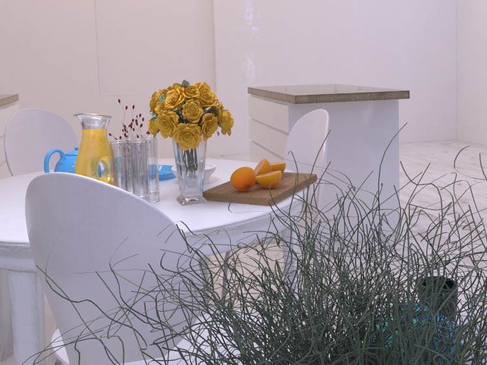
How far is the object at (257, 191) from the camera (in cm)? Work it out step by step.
Edge pixels: (203, 197), (317, 178)
True size ≈ 35.3 cm
Size in the image = sqrt((317 - 203)^2 + (197 - 178)^2) = 116 px
Focal length ≈ 580 px
Depth = focal length * true size / size in the image = 580 * 35.3 / 116 = 176.5 cm
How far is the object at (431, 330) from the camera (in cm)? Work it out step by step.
Edge pixels: (401, 315), (455, 315)
True size ≈ 7.3 cm
Size in the image = 455 - 401 = 54 px
Depth = focal length * true size / size in the image = 580 * 7.3 / 54 = 78.4 cm
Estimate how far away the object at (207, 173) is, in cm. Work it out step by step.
Edge pixels: (172, 172), (215, 168)
True size ≈ 14.4 cm
Size in the image = sqrt((215 - 172)^2 + (172 - 168)^2) = 43 px
Depth = focal length * true size / size in the image = 580 * 14.4 / 43 = 194.2 cm
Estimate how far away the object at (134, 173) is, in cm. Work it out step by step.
Edge pixels: (147, 135), (148, 201)
True size ≈ 18.5 cm
Size in the image = sqrt((148 - 147)^2 + (201 - 135)^2) = 66 px
Depth = focal length * true size / size in the image = 580 * 18.5 / 66 = 162.6 cm
